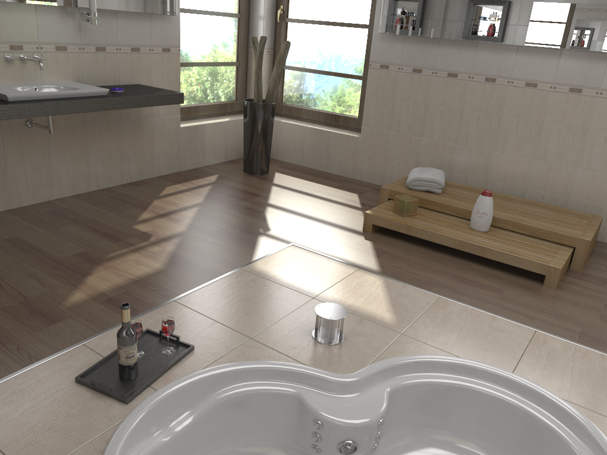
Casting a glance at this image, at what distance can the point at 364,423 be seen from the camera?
6.45ft

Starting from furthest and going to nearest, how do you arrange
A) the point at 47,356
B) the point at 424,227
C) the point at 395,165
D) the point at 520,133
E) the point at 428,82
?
1. the point at 395,165
2. the point at 428,82
3. the point at 520,133
4. the point at 424,227
5. the point at 47,356

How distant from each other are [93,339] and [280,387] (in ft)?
2.70

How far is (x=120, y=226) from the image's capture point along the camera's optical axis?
3.42m

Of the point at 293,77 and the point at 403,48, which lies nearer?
the point at 403,48

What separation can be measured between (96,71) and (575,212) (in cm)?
359

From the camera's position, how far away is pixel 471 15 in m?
3.92

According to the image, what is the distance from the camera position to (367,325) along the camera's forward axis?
2512 mm

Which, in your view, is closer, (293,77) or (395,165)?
(395,165)

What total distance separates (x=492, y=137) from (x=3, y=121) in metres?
3.49

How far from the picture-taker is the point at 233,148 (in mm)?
5232

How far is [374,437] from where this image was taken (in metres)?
2.03

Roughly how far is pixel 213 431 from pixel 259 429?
19cm

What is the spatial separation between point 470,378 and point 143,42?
11.0 feet

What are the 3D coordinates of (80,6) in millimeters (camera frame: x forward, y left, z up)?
(3470, 1473, 1461)

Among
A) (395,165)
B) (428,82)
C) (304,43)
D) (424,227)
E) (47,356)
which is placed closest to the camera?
(47,356)

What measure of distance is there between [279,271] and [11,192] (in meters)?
1.95

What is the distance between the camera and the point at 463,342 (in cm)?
244

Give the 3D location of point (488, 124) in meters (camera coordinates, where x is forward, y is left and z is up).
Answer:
(4.13, -1.46, 0.81)

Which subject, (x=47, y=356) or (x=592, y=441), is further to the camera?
(x=47, y=356)

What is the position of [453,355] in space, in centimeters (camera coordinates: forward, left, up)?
(233, -66, -57)

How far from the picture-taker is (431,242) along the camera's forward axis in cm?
359

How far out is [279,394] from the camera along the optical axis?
2.10 meters
